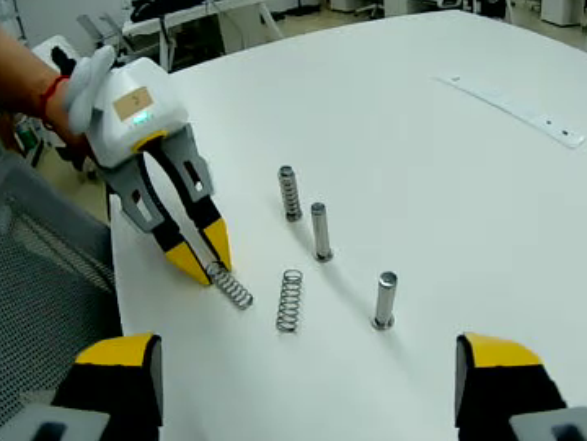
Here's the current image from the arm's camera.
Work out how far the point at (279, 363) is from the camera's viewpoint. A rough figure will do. About 24 cm
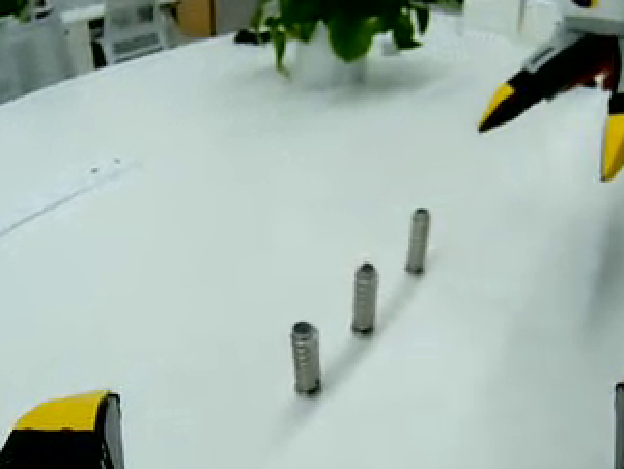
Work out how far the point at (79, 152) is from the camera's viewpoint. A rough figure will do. About 57 cm
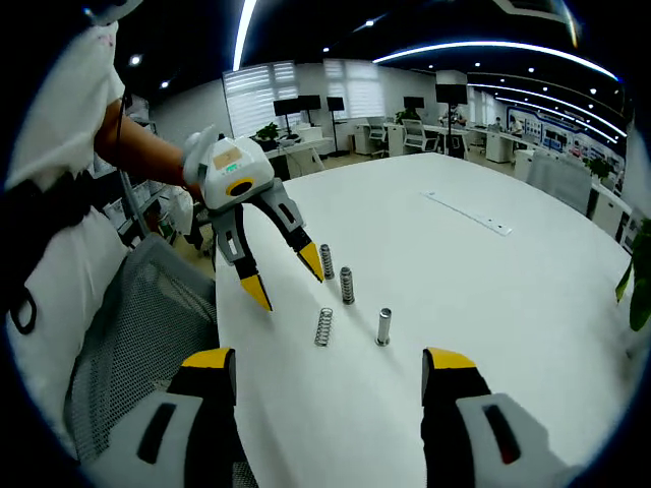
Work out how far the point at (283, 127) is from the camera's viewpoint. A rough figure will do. About 407 cm
